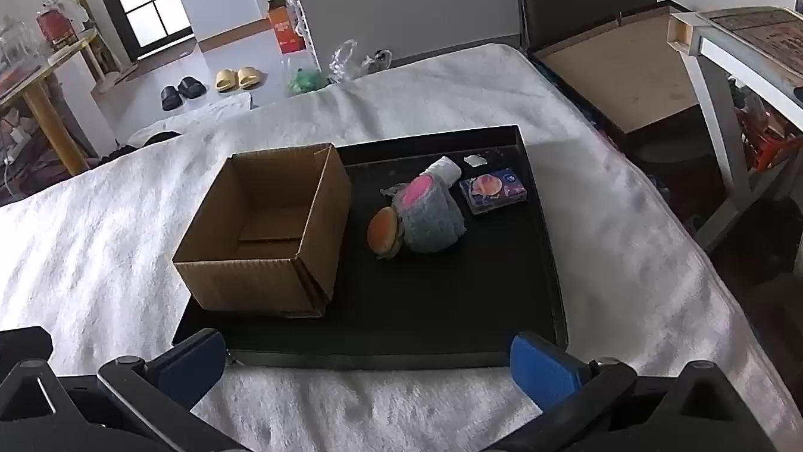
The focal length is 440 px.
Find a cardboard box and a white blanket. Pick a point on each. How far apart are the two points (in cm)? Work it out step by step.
Cardboard box: at (260, 245), depth ~ 55.5 cm
White blanket: at (75, 259), depth ~ 67.3 cm
Difference across the image ~ 39.4 cm
Depth difference = 67.3 - 55.5 = 11.8 cm
Total distance = sqrt(difference across the image**2 + depth difference**2) = sqrt(39.4**2 + 11.8**2) = 41.1 cm
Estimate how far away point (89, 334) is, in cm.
52.6
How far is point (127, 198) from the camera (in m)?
0.766
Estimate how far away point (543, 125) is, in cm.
61.6
